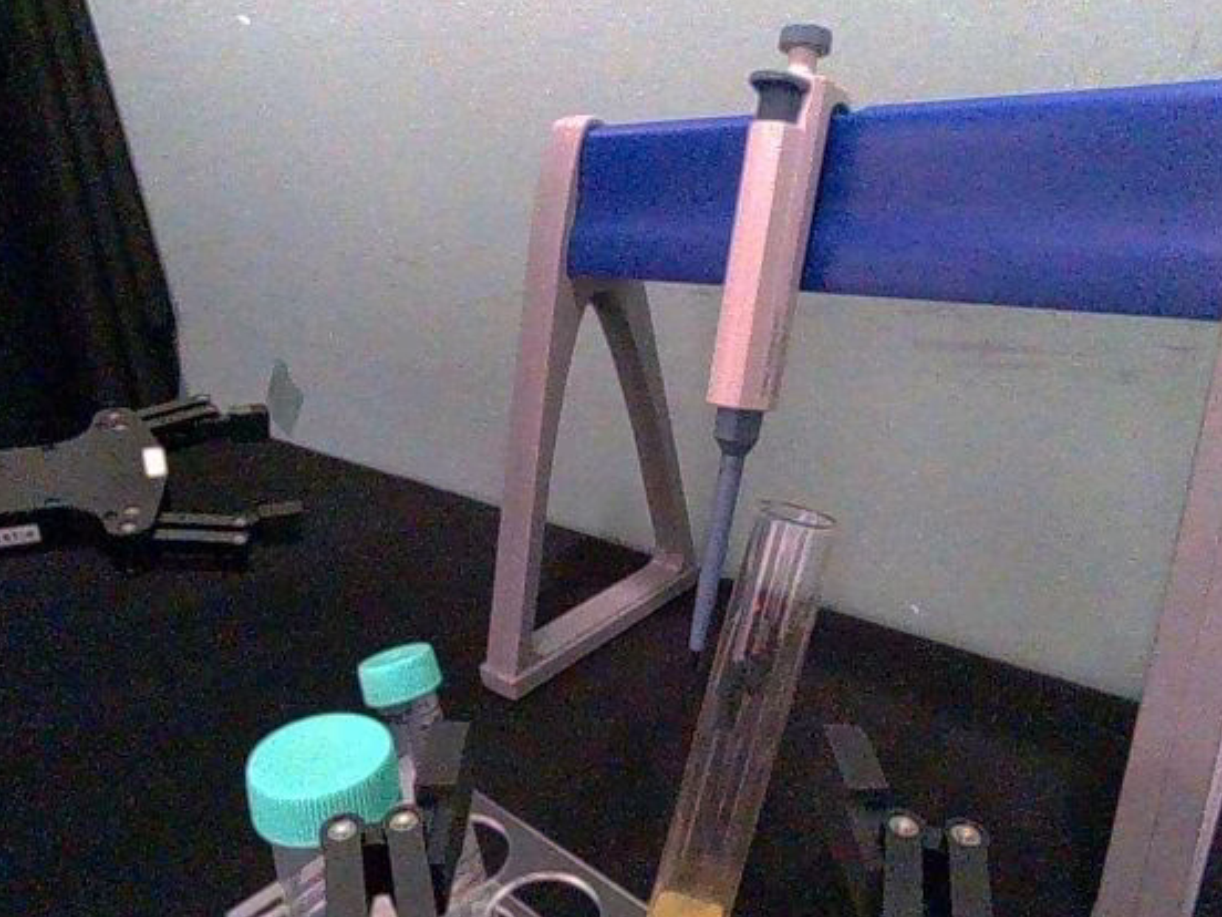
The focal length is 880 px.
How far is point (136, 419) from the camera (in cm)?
39.9
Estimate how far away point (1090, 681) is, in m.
0.42
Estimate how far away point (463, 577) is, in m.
0.56
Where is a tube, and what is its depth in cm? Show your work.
Location: (744, 707)
Edge pixels: (701, 709), (782, 731)
Size in pixels = √((782 − 701)² + (731 − 709)²) = 84 px
Real size ≈ 1.8 cm
Depth = focal length × real size ÷ size in pixels = 880 × 1.8 ÷ 84 = 18.9 cm
